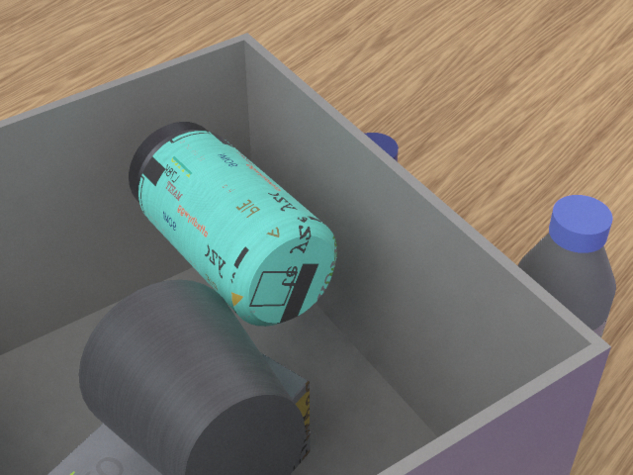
- depth order the jar at (232, 223) vs the cup at (189, 385) - farther: the jar
- excess range of pixel (55, 38) relative to pixel (90, 220): 30 cm
- pixel (223, 110) depth (from camera): 61 cm
- depth at pixel (24, 239): 58 cm
- Distance (the jar at (232, 223), the cup at (189, 385)): 10 cm
- deeper object, pixel (497, 242) vs pixel (22, 304): pixel (497, 242)
- range to pixel (28, 212): 57 cm
- pixel (223, 110) distance from pixel (24, 239): 15 cm
